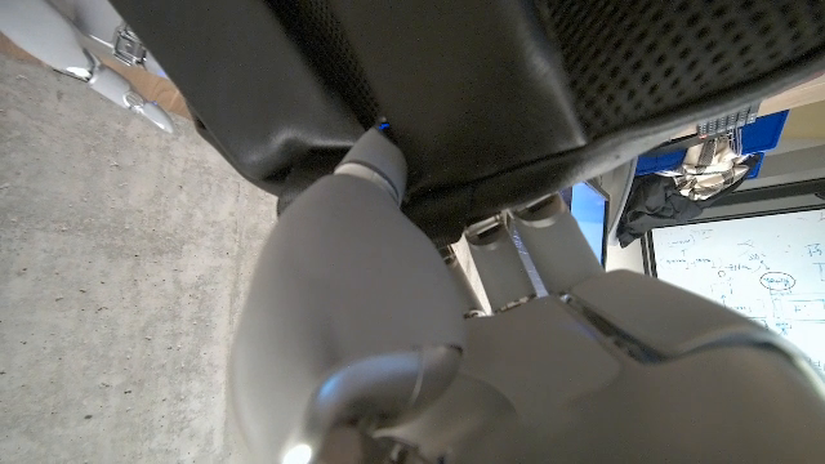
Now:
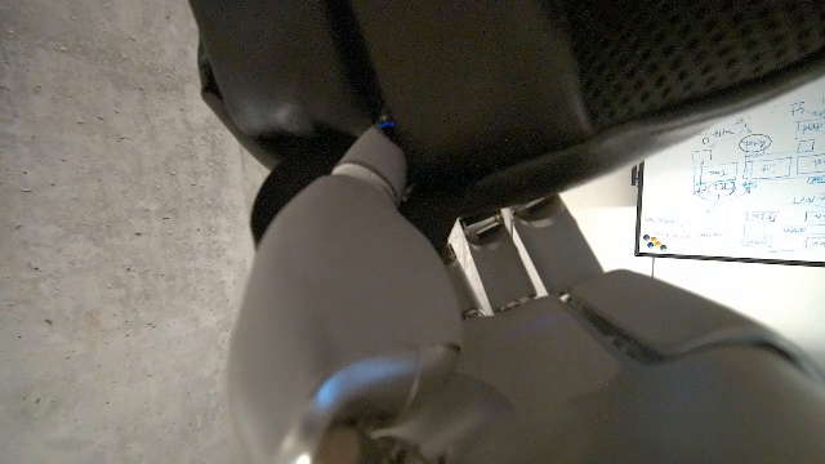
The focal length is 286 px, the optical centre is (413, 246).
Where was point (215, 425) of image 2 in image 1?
out of view
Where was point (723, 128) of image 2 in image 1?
[738, 262]
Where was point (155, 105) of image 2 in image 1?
[147, 269]
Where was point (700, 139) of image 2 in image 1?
[715, 271]
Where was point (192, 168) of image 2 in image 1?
[173, 329]
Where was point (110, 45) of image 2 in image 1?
[114, 219]
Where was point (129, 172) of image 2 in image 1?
[98, 344]
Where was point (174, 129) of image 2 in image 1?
[162, 291]
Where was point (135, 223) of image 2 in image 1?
[89, 404]
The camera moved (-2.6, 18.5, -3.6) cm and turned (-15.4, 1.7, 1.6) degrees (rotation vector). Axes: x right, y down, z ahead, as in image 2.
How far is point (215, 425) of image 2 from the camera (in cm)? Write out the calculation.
Match in image 1: out of view, so can't triangulate
Estimated depth ≈ 74.7 cm
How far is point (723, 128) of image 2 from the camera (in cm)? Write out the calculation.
Match in image 1: (738, 262)
Lens distortion: small, but non-square pixels can throw off triangulation
Estimated depth ≈ 134.5 cm
